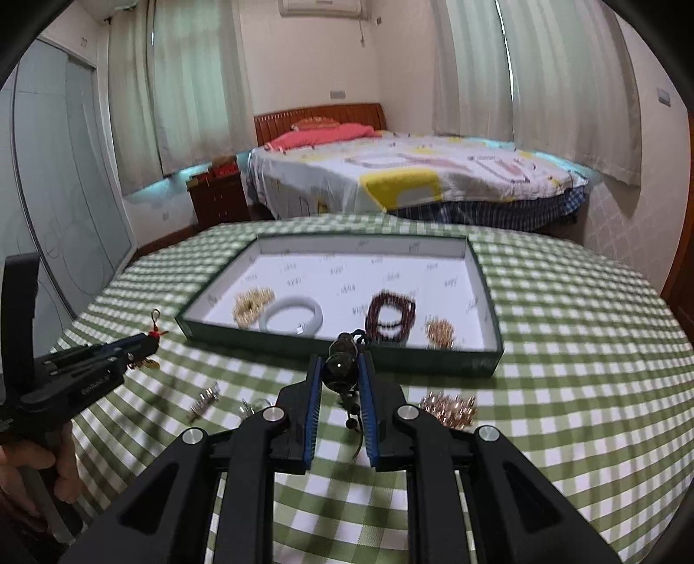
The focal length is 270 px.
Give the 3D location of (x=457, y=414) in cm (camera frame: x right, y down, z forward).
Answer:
(8.3, 8.1, 15.9)

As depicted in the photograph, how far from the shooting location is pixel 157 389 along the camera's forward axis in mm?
219

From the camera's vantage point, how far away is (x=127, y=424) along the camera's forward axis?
180mm

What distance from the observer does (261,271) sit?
1.253ft

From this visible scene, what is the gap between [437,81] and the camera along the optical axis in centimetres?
146.0

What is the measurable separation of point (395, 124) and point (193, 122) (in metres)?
1.97

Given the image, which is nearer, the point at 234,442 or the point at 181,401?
the point at 234,442

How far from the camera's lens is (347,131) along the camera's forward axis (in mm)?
1908

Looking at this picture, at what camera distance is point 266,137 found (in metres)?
2.06

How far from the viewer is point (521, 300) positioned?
0.26 metres

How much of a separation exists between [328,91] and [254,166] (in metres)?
1.23

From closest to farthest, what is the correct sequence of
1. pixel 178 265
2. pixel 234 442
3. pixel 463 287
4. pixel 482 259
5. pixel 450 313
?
1. pixel 234 442
2. pixel 450 313
3. pixel 463 287
4. pixel 482 259
5. pixel 178 265

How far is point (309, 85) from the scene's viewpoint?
1.99 m

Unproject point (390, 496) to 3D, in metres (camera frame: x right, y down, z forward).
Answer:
(0.033, 0.127, 0.132)

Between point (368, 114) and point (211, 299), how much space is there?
2833 millimetres

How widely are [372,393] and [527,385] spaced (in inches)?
7.03

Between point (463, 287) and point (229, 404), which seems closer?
point (229, 404)
